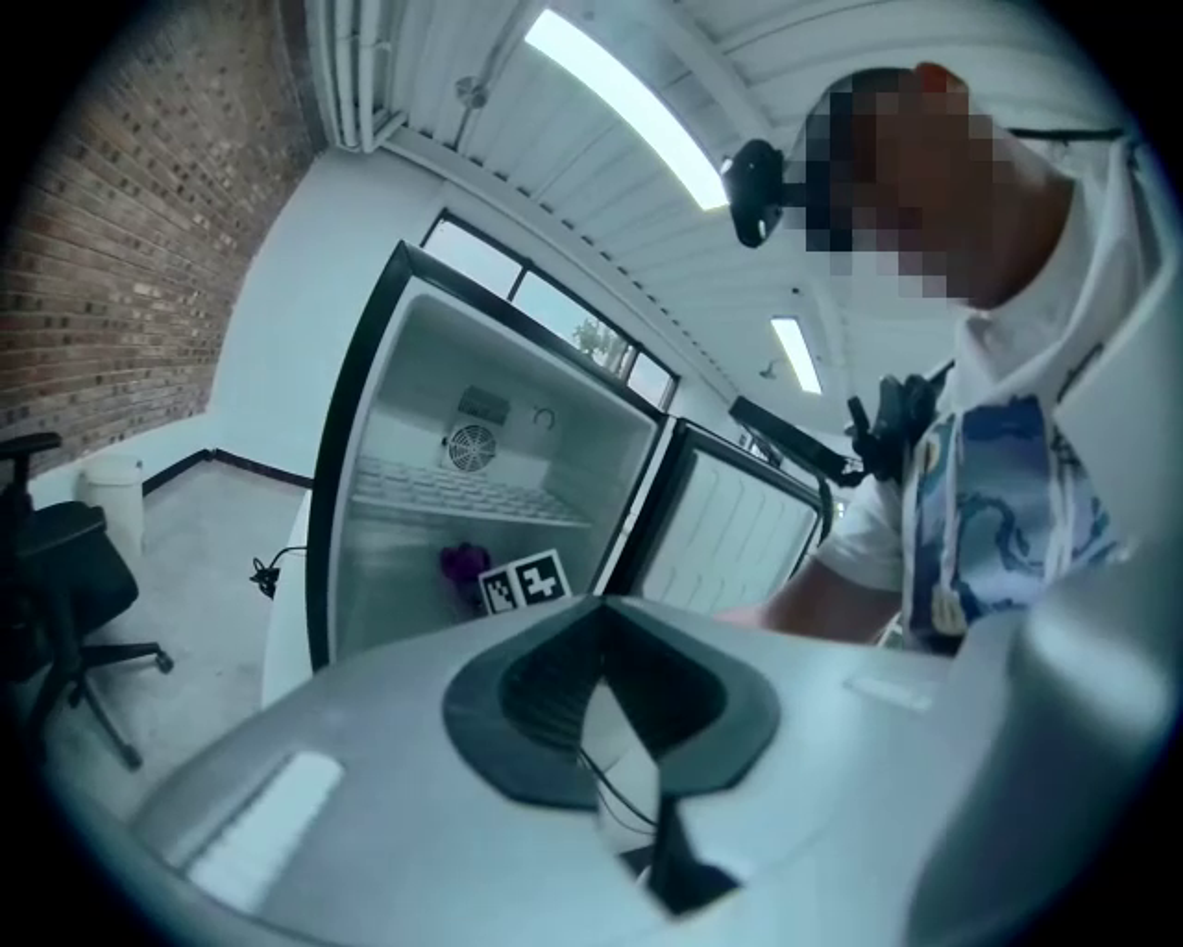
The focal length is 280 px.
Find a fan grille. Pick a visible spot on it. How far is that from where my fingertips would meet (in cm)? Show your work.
Where the fingertips would meet: at (612, 592), depth ≈ 11.0 cm
Fan grille: at (474, 444), depth ≈ 43.4 cm
Forward = object depth − fingertip depth = 43.4 − 11.0 = 32.4 cm
Right of the fingertips ≈ -20.3 cm
Down from the fingertips ≈ -8.4 cm
Total distance = √(forward² + right² + down²) = √(32.4² + (-20.3)² + (-8.4)²) = 39.1 cm
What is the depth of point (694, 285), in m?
2.157
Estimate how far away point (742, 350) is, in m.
2.822
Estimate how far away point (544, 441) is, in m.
0.515
